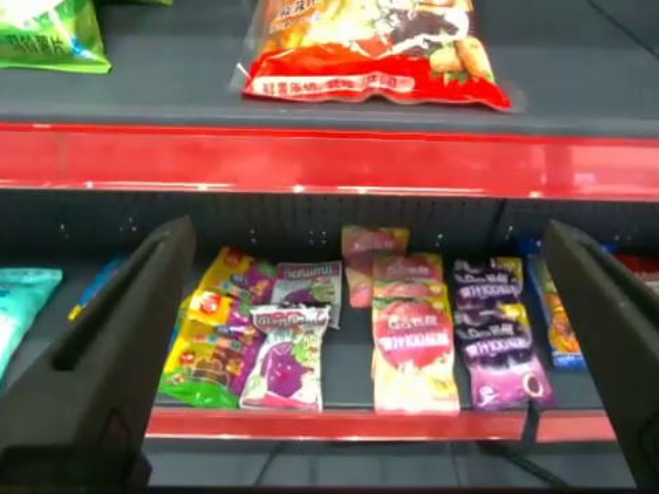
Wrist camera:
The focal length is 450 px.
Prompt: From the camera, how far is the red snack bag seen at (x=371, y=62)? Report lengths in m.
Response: 0.293 m

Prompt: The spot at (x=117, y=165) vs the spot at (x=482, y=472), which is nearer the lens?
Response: The spot at (x=117, y=165)

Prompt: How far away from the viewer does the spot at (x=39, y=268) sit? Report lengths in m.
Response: 0.709 m

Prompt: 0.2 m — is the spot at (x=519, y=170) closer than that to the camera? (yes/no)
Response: No

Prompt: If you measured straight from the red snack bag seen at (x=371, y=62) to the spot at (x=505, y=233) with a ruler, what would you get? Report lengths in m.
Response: 0.524 m

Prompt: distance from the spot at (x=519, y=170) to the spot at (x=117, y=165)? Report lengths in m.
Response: 0.254 m

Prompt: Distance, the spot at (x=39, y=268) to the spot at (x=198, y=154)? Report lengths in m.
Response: 0.570 m

